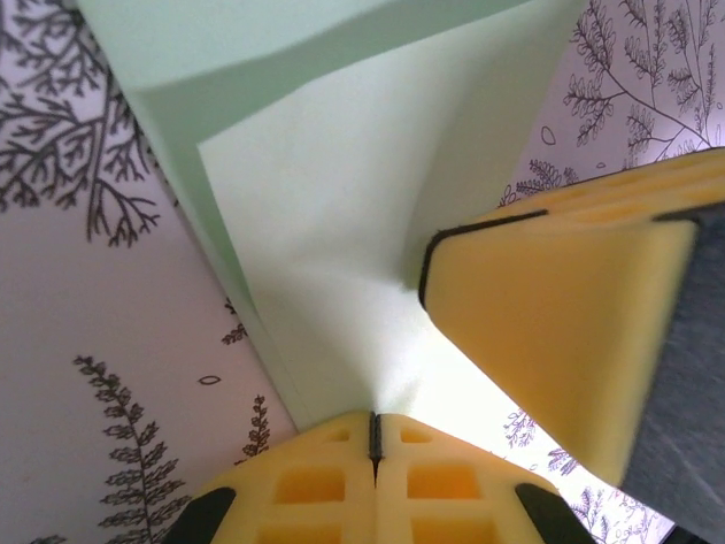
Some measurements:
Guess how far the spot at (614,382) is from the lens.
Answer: around 5.5 cm
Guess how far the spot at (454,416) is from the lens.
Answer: around 11.4 cm
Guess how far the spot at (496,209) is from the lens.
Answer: around 10.0 cm
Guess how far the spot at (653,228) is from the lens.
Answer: around 5.0 cm
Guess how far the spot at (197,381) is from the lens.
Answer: around 6.9 cm
